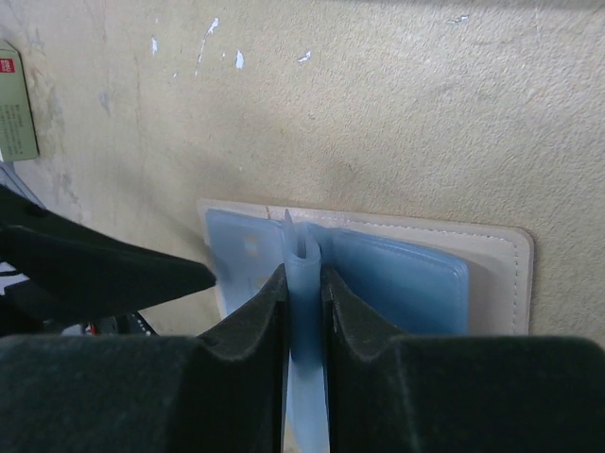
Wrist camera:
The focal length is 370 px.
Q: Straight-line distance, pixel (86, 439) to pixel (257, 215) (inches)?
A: 5.8 inches
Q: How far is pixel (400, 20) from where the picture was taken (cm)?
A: 10.6 centimeters
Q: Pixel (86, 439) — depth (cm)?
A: 2.9 centimeters
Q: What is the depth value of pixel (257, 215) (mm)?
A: 175 millimeters
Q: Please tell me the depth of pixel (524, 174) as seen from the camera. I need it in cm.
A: 9.6 centimeters
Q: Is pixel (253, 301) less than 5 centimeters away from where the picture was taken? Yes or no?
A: No
